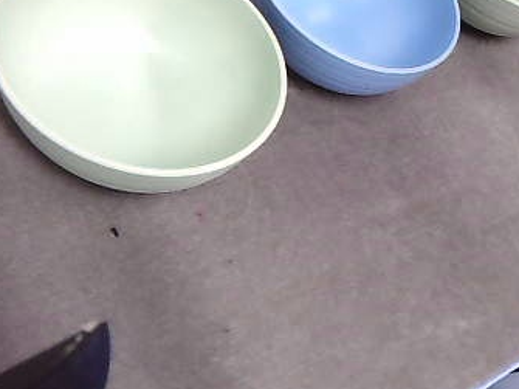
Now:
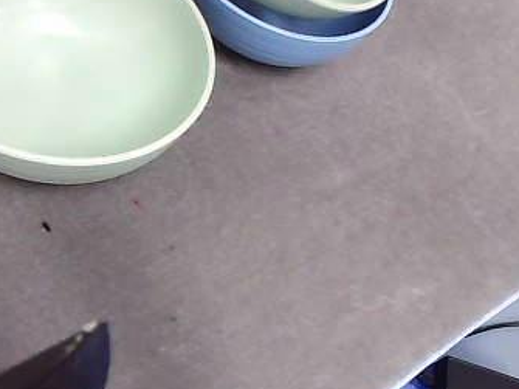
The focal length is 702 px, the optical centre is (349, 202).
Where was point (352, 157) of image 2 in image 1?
[407, 186]
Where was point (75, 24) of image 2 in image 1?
[155, 40]
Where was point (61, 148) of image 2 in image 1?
[133, 157]
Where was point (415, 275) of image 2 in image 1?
[463, 308]
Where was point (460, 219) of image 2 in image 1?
[510, 256]
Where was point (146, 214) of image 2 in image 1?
[207, 227]
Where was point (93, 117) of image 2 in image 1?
[165, 130]
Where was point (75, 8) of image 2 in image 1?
[156, 26]
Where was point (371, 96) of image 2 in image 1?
[428, 129]
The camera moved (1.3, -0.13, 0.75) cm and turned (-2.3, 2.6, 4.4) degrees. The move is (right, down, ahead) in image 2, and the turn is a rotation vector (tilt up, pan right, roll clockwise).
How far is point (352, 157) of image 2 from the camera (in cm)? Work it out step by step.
Match in image 1: (407, 186)
Lens distortion: small
Without the rotation = (407, 186) rotated by (2.3, -2.6, -4.4) degrees = (373, 155)
Disparity in x = 373 - 352 = 21 px
Pixels from centre = 373 - 349 = 24 px
Depth = (focal length * move right - pixels from centre * move ahead) / disparity = (702 * 1.3 - 24 * 0.75) / 21 = (912.6 - 18) / 21 = 894.6 / 21 = 42.6 cm
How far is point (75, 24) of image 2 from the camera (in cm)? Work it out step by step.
Match in image 1: (155, 40)
Lens distortion: small
Without the rotation = (155, 40) rotated by (2.3, -2.6, -4.4) degrees = (105, 25)
Disparity in x = 105 - 75 = 30 px
Pixels from centre = 105 - 349 = -244 px
Depth = (focal length * move right - pixels from centre * move ahead) / disparity = (702 * 1.3 - (-244) * 0.75) / 30 = (912.6 - (-183)) / 30 = 1095.6 / 30 = 36.5 cm
